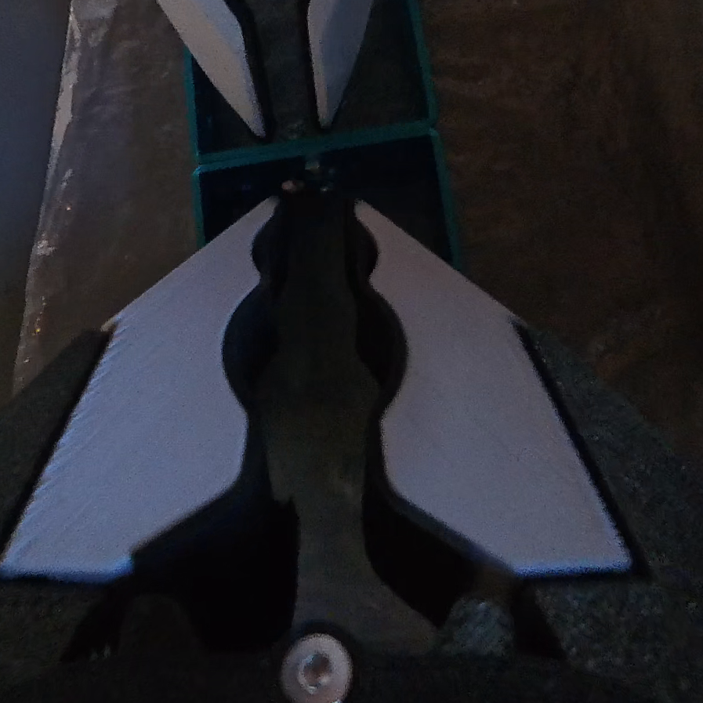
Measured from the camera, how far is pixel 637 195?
154 millimetres

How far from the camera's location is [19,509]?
70 millimetres

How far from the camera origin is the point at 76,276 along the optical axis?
6.38 inches

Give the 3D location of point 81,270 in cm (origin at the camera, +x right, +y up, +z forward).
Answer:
(-7.2, 2.3, 16.2)

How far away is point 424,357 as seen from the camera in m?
0.09

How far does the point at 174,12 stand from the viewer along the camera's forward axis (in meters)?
0.12

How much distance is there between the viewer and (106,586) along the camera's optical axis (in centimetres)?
6.5

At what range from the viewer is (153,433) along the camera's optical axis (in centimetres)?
7.9

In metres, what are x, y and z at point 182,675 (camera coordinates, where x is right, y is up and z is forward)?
(-0.014, -0.025, 0.055)

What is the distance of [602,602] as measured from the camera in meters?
0.07

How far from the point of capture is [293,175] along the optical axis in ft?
0.48
